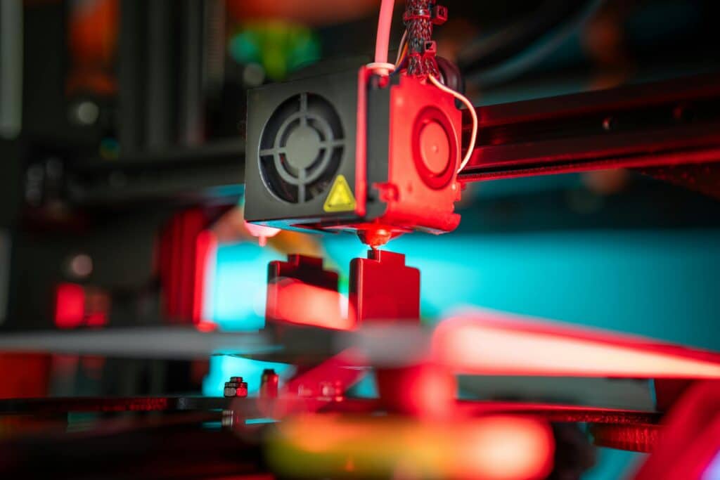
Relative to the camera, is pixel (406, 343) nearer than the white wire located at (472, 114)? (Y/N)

Y

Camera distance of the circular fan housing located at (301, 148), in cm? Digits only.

41.2

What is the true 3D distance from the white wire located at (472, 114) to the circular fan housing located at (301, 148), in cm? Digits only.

6.3

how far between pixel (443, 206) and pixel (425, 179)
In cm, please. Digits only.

1.2

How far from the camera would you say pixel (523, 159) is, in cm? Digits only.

45.3

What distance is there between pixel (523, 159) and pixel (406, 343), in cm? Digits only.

15.3

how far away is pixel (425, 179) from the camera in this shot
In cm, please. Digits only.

41.0

